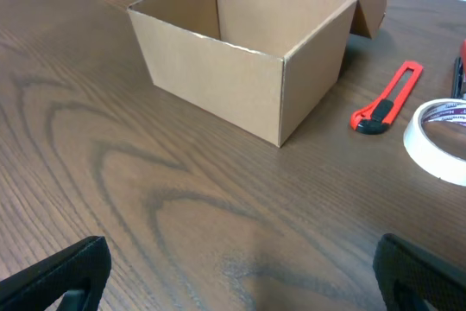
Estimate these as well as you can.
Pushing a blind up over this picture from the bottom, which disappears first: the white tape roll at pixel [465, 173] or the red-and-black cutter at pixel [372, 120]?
the white tape roll
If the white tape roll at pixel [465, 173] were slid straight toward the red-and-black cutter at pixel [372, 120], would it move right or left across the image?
left
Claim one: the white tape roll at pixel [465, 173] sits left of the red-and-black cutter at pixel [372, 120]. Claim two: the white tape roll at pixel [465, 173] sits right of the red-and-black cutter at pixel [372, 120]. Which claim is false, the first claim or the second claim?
the first claim
